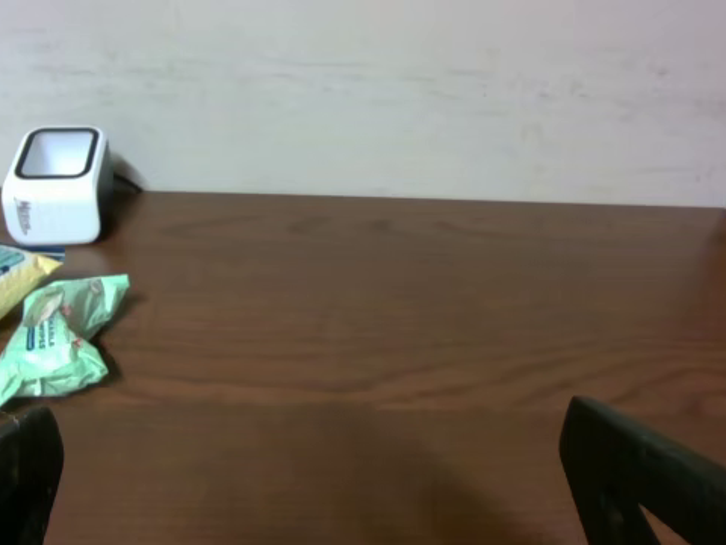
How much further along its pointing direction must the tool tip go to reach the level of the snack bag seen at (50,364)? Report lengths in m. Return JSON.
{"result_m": 0.178}
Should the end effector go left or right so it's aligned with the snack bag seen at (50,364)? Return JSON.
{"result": "left"}
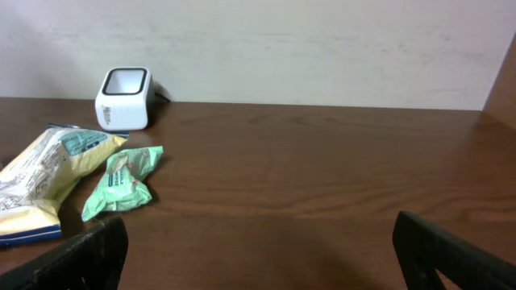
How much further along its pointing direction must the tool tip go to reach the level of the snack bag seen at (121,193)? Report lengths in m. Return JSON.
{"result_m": 0.178}
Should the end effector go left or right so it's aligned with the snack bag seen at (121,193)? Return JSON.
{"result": "left"}
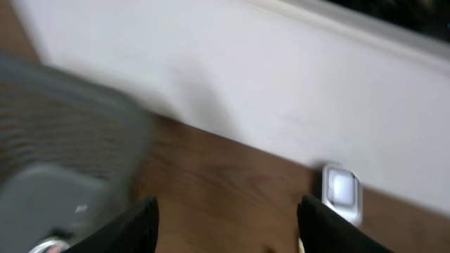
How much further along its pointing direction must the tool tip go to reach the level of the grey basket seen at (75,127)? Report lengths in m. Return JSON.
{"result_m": 0.228}
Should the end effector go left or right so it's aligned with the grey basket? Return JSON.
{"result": "left"}
